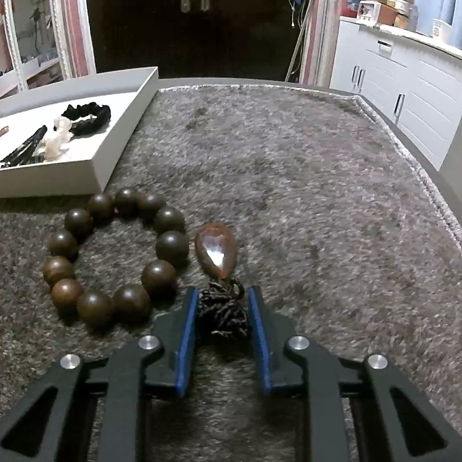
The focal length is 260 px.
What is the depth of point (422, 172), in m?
0.218
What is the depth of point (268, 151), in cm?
22.9
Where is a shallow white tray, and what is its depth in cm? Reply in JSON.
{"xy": [85, 167], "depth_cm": 16.4}
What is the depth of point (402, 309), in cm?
12.5
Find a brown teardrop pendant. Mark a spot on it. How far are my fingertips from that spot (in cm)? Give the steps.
Where the fingertips would meet: pixel (224, 297), depth: about 12.9 cm
Brown teardrop pendant: pixel (215, 242), depth: about 14.3 cm
Ahead = object depth - fingertip depth = 14.3 - 12.9 = 1.4 cm
Right of the fingertips: about -0.5 cm
Down from the fingertips: about -2.7 cm
Total distance = sqrt(ahead^2 + right^2 + down^2) = sqrt(1.4^2 + (-0.5)^2 + (-2.7)^2) = 3.1 cm
